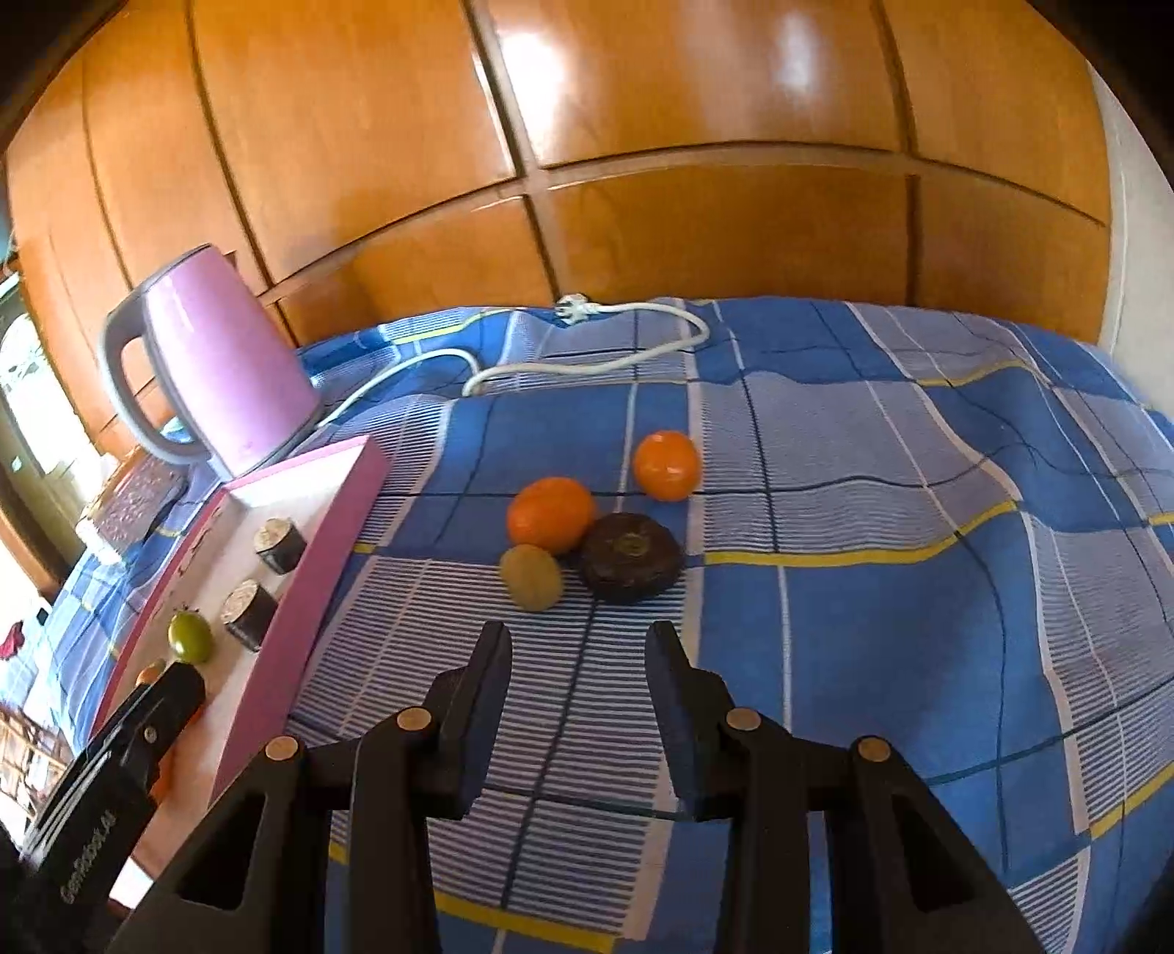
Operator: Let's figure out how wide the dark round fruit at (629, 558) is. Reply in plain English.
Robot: Roughly 4.3cm.
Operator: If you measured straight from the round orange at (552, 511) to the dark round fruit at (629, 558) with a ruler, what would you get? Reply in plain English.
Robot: About 4.2cm, straight-line.
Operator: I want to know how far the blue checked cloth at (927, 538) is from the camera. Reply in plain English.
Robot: I'd estimate 16.7cm.
